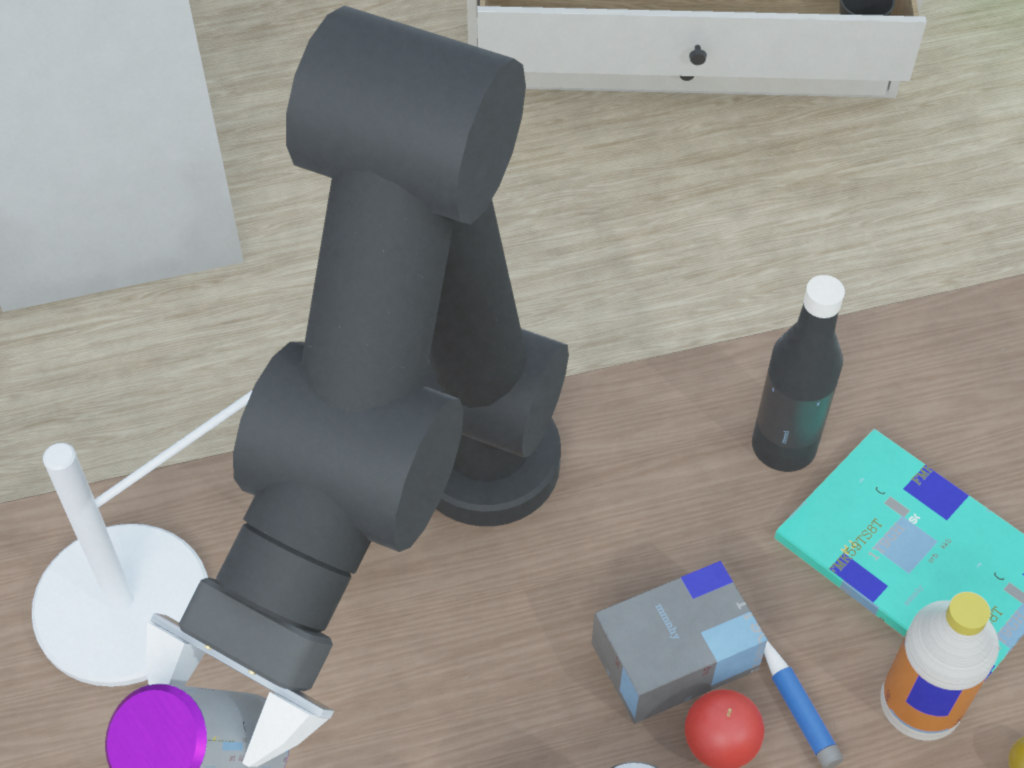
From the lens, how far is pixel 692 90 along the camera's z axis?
9.040 ft

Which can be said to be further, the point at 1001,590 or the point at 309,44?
the point at 1001,590

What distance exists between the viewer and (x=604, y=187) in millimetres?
2657

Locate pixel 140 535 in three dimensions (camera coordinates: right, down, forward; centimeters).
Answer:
(-32.4, 13.2, 142.2)

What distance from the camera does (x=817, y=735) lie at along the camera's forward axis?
51.84 inches

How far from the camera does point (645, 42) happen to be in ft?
8.264

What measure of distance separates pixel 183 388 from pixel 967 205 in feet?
4.193

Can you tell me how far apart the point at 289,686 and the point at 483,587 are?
44.8 cm

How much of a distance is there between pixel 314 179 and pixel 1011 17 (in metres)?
1.265

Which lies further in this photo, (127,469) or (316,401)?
(127,469)

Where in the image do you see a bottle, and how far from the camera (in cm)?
(940, 667), 123.6 cm

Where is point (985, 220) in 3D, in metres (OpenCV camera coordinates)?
(0.761, -0.263, 2.621)

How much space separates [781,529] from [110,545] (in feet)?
1.872

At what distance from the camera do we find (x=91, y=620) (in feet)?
4.515

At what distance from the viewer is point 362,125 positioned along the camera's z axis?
3.035 feet

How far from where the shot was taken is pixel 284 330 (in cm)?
249.2

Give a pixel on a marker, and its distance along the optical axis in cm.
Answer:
(803, 710), 132.9 cm

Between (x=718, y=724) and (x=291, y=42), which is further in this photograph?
(x=291, y=42)

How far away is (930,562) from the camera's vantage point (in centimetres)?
141.1
